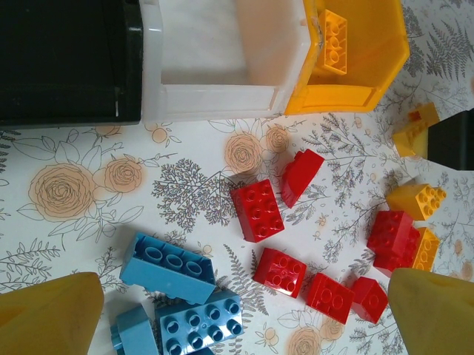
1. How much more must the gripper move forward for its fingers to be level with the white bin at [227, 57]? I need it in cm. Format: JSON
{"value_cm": 22.1}
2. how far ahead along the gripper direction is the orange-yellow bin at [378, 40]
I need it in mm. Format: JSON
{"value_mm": 248}
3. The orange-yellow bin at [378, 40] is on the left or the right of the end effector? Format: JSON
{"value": "right"}
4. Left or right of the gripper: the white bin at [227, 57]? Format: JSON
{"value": "left"}
